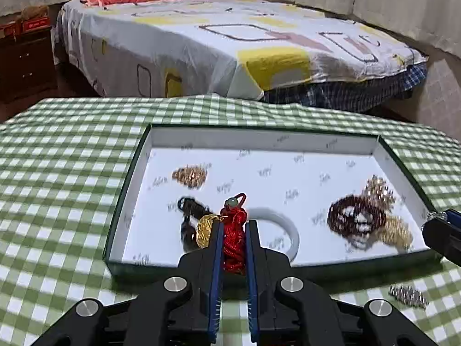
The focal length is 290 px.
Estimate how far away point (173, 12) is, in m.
1.095
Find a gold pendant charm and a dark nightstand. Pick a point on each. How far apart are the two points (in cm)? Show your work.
Gold pendant charm: pixel (192, 176), depth: about 32.4 cm
Dark nightstand: pixel (26, 66), depth: about 152.9 cm
Difference across the image: about 158.0 cm
Depth difference = 152.9 - 32.4 = 120.5 cm
Distance = sqrt(difference across the image^2 + depth difference^2) = sqrt(158.0^2 + 120.5^2) = 198.7 cm
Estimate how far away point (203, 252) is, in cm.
9.7
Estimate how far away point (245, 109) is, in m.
0.510
